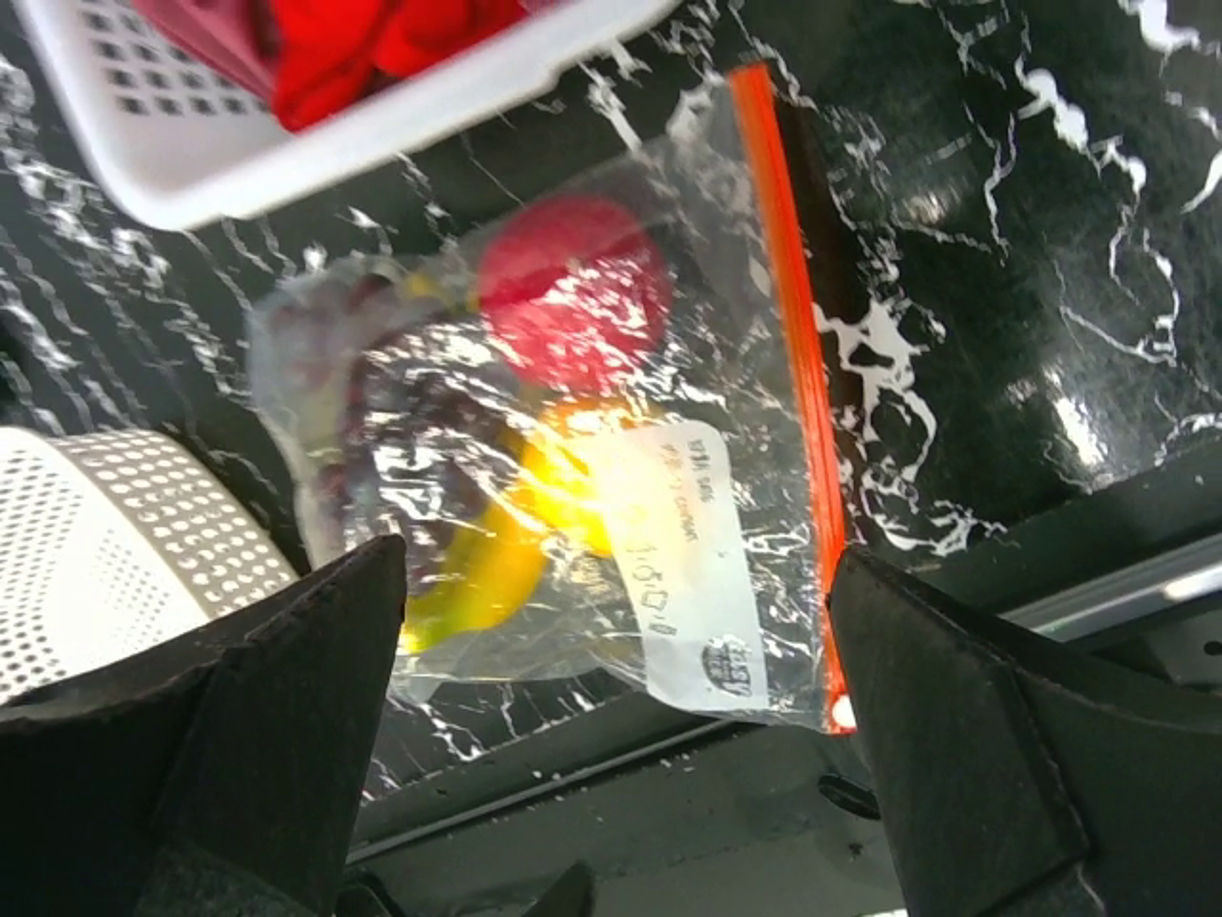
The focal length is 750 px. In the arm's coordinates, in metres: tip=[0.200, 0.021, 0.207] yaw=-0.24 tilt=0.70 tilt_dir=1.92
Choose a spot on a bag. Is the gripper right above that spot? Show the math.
Bag: pixel (575, 402)
Where the gripper would land: (790, 405)
Offset right in the image ≈ -0.074 m
Offset up in the image ≈ 0.001 m
Image right, in the arm's axes = (cos(yaw), sin(yaw)) = (cos(-0.24), sin(-0.24)) = (0.971, -0.238)
Image up, in the arm's axes = (-sin(yaw), cos(yaw)) = (0.238, 0.971)
Move = offset right · image right + offset up · image up = -0.074 · (0.971, -0.238) + 0.001 · (0.238, 0.971) = (-0.072, 0.019) m
New position = tip + move = (0.200, 0.021) + (-0.072, 0.019) = (0.128, 0.040) m
Length of the move = √((-0.072)² + 0.019²) = 0.074 m
Lined up (within 0.02 m)? 0.074 ≥ 0.02, so no
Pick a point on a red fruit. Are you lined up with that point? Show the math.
Red fruit: pixel (575, 281)
Where the gripper would land: (790, 405)
Offset right in the image ≈ -0.071 m
Offset up in the image ≈ 0.046 m
Image right, in the arm's axes = (cos(yaw), sin(yaw)) = (cos(-0.24), sin(-0.24)) = (0.971, -0.238)
Image up, in the arm's axes = (-sin(yaw), cos(yaw)) = (0.238, 0.971)
Move = offset right · image right + offset up · image up = -0.071 · (0.971, -0.238) + 0.046 · (0.238, 0.971) = (-0.058, 0.062) m
New position = tip + move = (0.200, 0.021) + (-0.058, 0.062) = (0.142, 0.083) m
Length of the move = √((-0.058)² + 0.062²) = 0.085 m
Lined up (within 0.02 m)? 0.085 ≥ 0.02, so no
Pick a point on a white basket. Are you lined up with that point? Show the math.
White basket: pixel (184, 148)
Where the gripper would land: (790, 405)
Offset right in the image ≈ -0.239 m
Offset up in the image ≈ 0.099 m
Image right, in the arm's axes = (cos(yaw), sin(yaw)) = (cos(-0.24), sin(-0.24)) = (0.971, -0.238)
Image up, in the arm's axes = (-sin(yaw), cos(yaw)) = (0.238, 0.971)
Move = offset right · image right + offset up · image up = -0.239 · (0.971, -0.238) + 0.099 · (0.238, 0.971) = (-0.209, 0.153) m
New position = tip + move = (0.200, 0.021) + (-0.209, 0.153) = (-0.009, 0.174) m
Length of the move = √((-0.209)² + 0.153²) = 0.259 m
Lined up (within 0.02 m)? 0.259 ≥ 0.02, so no
